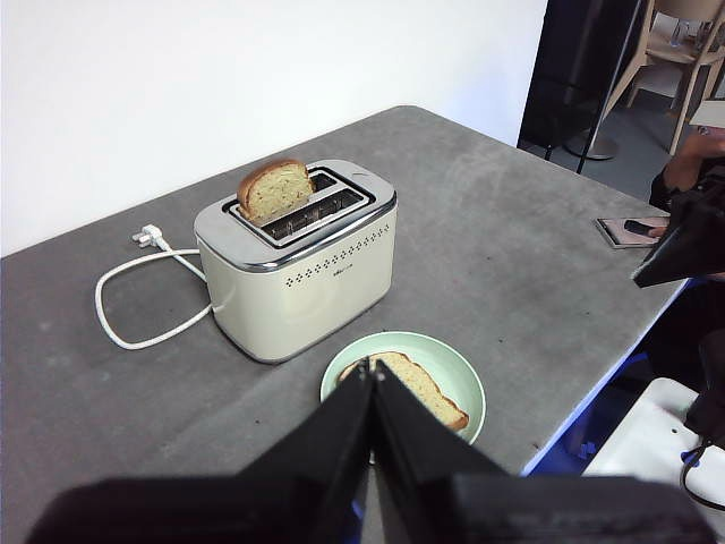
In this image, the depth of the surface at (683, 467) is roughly 0.581 m.
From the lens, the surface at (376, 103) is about 1.276 m away.
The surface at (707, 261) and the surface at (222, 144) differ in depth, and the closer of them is the surface at (707, 261).
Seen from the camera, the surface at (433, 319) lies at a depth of 0.751 m.
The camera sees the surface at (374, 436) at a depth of 0.115 m.
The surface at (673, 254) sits 0.409 m from the camera.
